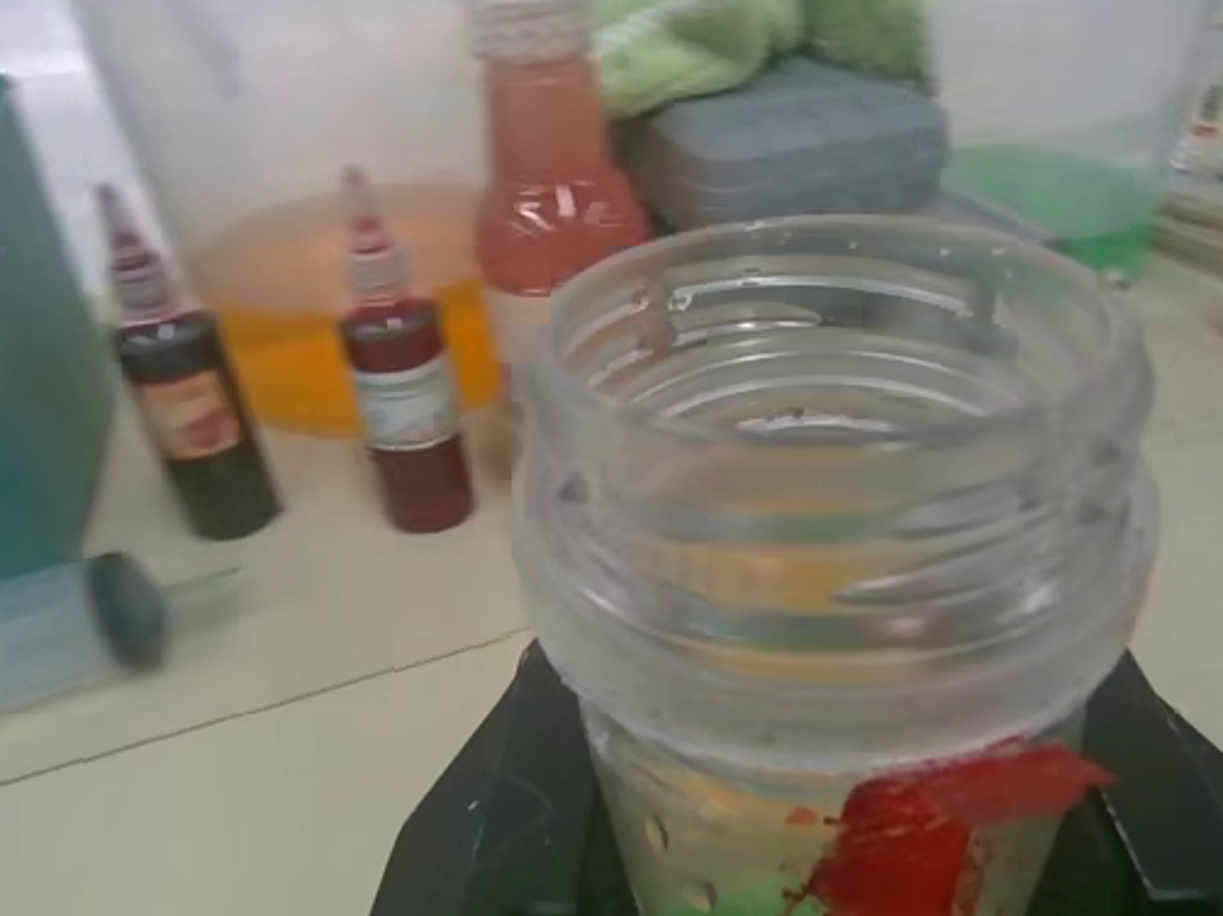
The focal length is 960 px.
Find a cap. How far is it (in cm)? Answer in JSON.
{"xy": [525, 18], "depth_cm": 29.7}
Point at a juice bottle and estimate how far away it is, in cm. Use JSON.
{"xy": [563, 208], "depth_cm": 32.3}
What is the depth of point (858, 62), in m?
0.406
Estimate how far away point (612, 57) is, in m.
0.365
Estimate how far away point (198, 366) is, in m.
0.346
